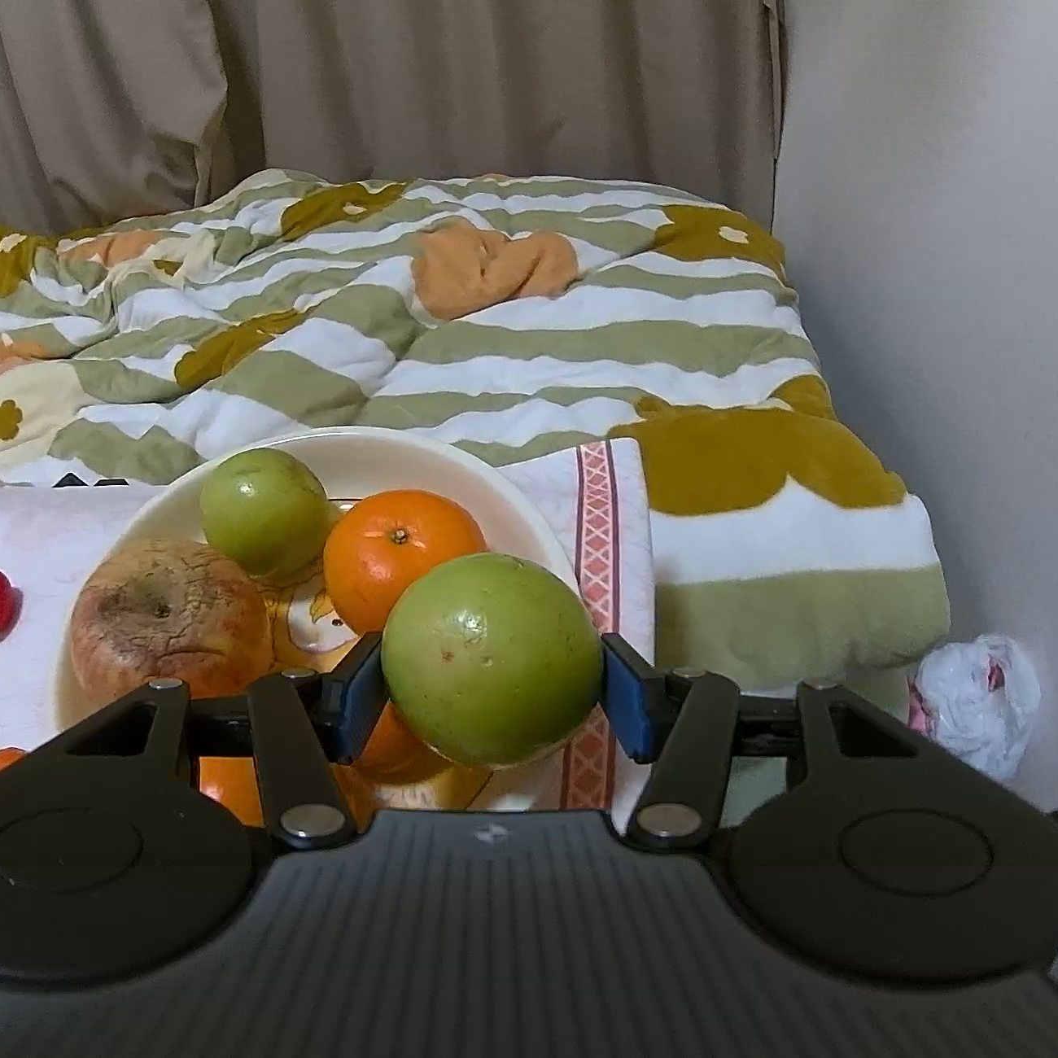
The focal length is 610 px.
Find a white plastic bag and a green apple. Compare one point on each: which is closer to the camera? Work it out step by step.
White plastic bag: at (979, 688), depth ≈ 41.2 cm
Green apple: at (491, 652), depth ≈ 11.0 cm
Comparison: 11.0 < 41.2
Closer to the camera: green apple
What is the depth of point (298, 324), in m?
0.661
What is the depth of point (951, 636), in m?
0.530
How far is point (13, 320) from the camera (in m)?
0.804
